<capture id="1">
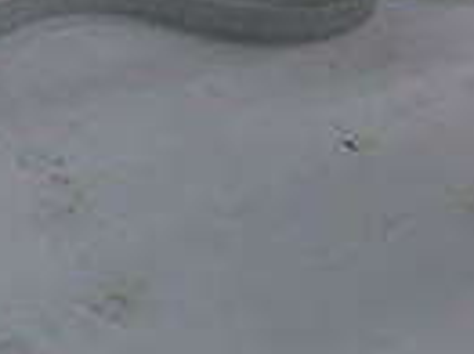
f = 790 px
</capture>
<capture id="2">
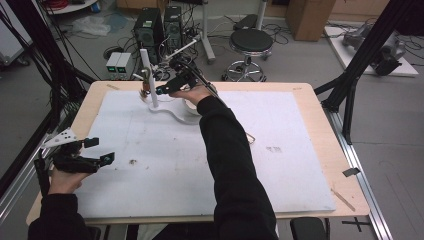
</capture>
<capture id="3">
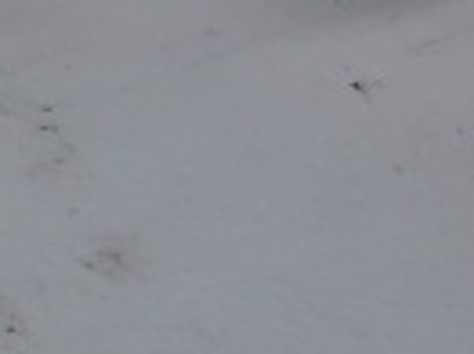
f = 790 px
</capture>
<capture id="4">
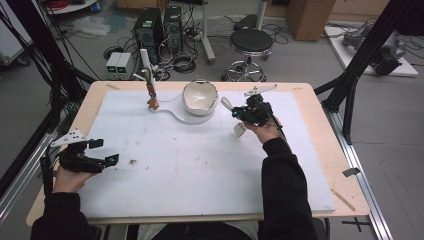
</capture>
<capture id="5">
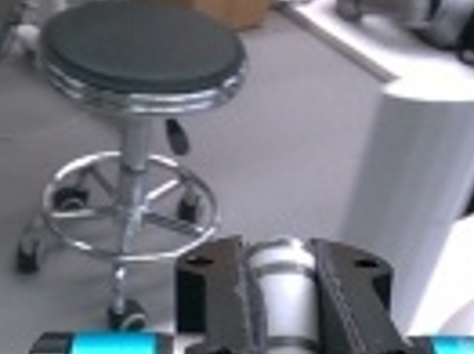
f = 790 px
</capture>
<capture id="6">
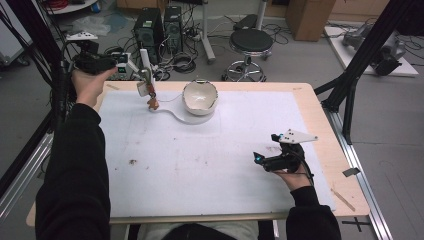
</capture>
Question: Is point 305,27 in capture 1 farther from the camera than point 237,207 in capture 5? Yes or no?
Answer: no

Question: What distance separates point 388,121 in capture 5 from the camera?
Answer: approximately 137 mm

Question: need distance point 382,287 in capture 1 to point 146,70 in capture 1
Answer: approximately 133 mm

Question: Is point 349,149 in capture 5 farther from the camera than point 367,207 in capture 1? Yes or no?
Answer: yes

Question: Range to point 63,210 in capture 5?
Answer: approximately 1490 mm

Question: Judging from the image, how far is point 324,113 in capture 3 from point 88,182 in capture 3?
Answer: approximately 91 mm

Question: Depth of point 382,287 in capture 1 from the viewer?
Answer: approximately 252 mm

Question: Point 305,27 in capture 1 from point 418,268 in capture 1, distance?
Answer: approximately 145 mm

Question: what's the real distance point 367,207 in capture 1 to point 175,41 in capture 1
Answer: approximately 117 mm

